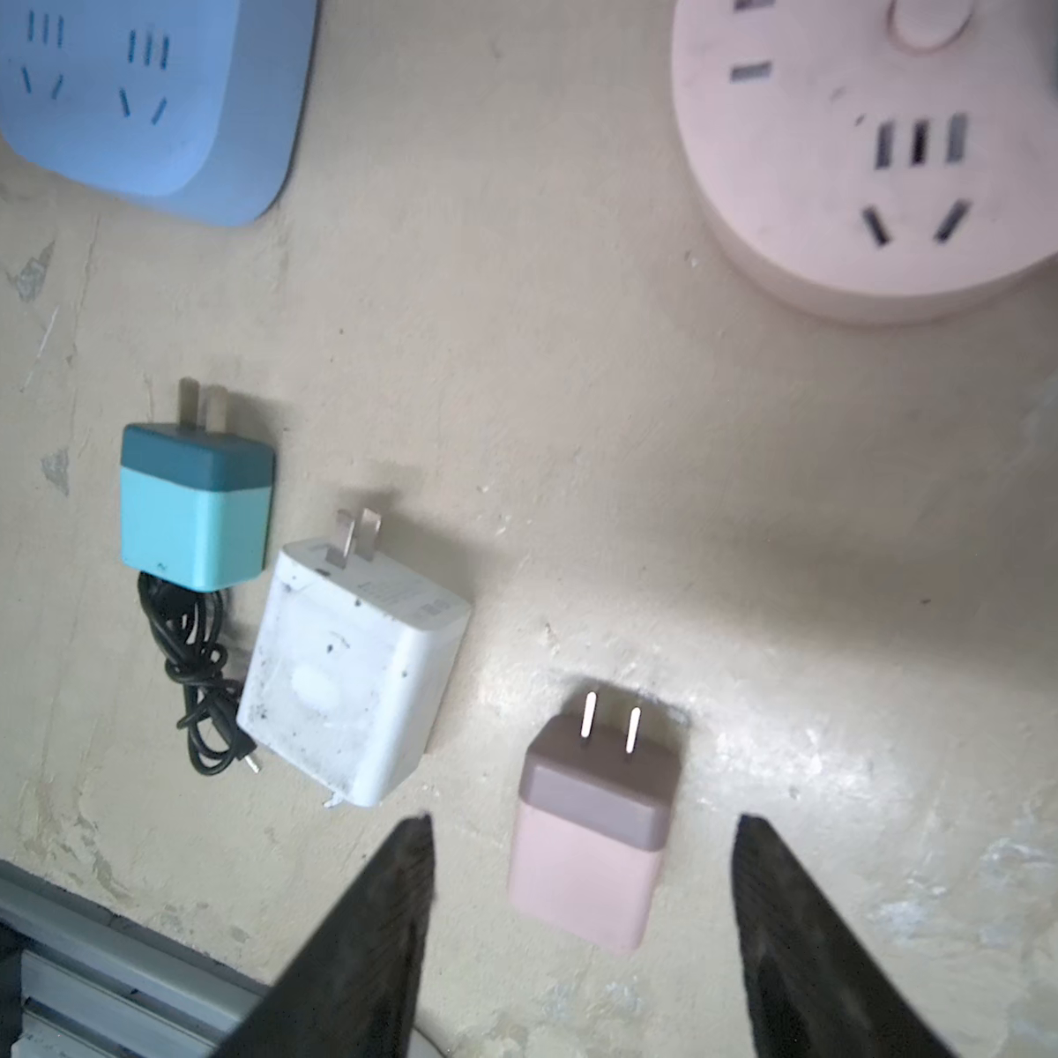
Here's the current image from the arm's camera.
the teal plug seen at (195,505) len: 2.7 inches
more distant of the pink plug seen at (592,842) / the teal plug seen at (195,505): the teal plug
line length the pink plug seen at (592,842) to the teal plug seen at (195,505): 6.0 inches
